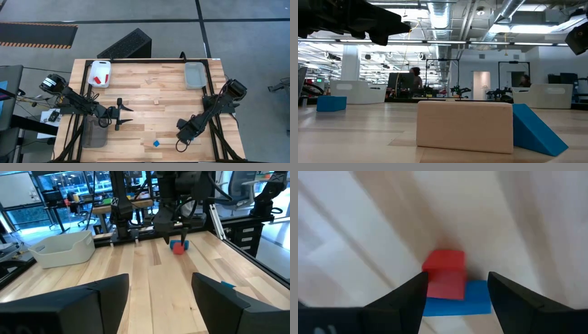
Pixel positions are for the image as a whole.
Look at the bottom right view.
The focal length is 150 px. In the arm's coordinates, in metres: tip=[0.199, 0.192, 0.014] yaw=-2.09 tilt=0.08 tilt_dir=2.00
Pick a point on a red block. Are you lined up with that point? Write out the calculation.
Red block: pixel (444, 273)
Spot straight below the gripper: (459, 278)
Offset right in the picture ≈ -0.011 m
Offset up in the picture ≈ 0.007 m
Picture right, in the arm's axes = (cos(yaw), sin(yaw)) = (cos(-2.09), sin(-2.09)) = (-0.496, -0.868)
Picture up, in the arm's axes = (-sin(yaw), cos(yaw)) = (0.868, -0.496)
Move = offset right × picture right + offset up × picture up = -0.011 × (-0.496, -0.868) + 0.007 × (0.868, -0.496) = (0.012, 0.006) m
Goal = tip + move = (0.199, 0.192) + (0.012, 0.006) = (0.211, 0.198) m
Distance to move = √(0.012² + 0.006²) = 0.013 m
Lined up (within 0.02 m)? 0.013 < 0.02, so yes
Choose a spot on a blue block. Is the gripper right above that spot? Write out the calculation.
Blue block: pixel (472, 300)
Spot straight below the gripper: (459, 278)
Offset right in the picture ≈ 0.011 m
Offset up in the picture ≈ -0.019 m
Picture right, in the arm's axes = (cos(yaw), sin(yaw)) = (cos(-2.09), sin(-2.09)) = (-0.496, -0.868)
Picture up, in the arm's axes = (-sin(yaw), cos(yaw)) = (0.868, -0.496)
Move = offset right × picture right + offset up × picture up = 0.011 × (-0.496, -0.868) + (-0.019) × (0.868, -0.496) = (-0.022, 0.000) m
Goal = tip + move = (0.199, 0.192) + (-0.022, 0.000) = (0.177, 0.192) m
Distance to move = √((-0.022)² + 0.000²) = 0.022 m
Lined up (within 0.02 m)? 0.022 ≥ 0.02, so no
